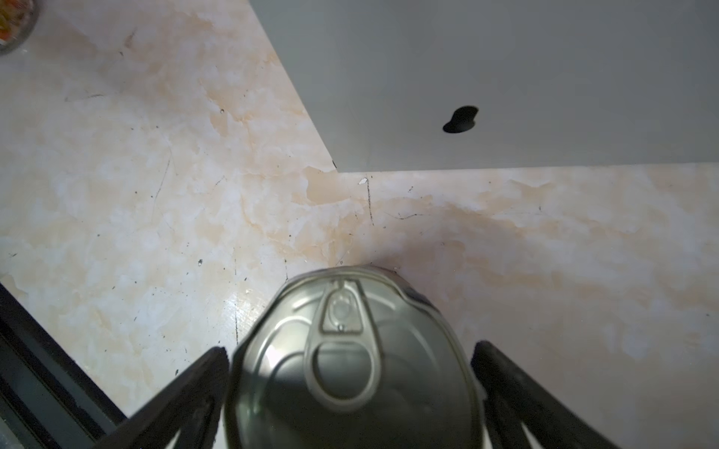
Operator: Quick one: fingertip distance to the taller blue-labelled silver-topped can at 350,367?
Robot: The gap is 24 mm.
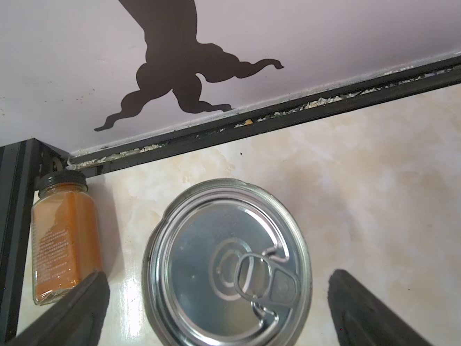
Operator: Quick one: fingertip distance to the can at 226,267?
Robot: The gap is 25 mm.
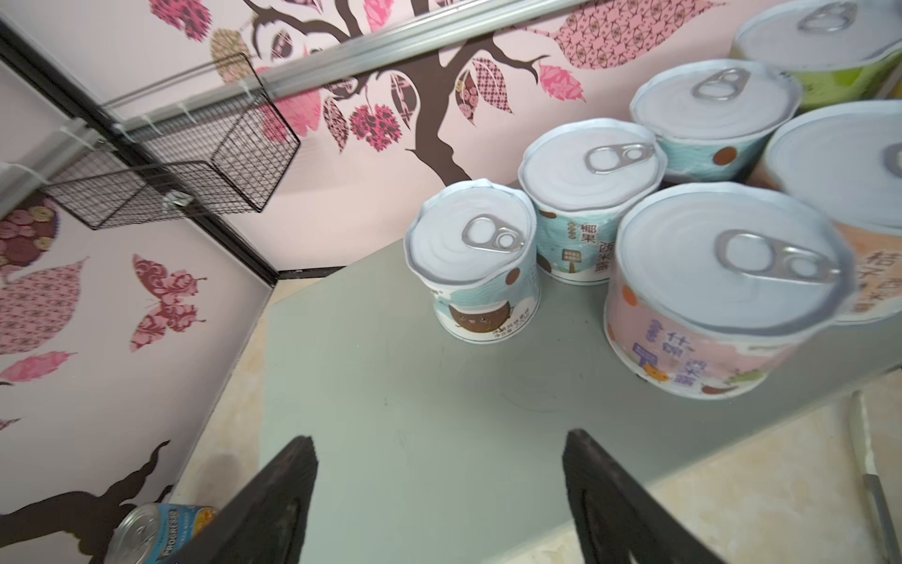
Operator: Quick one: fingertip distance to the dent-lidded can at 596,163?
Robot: The gap is 160 mm.
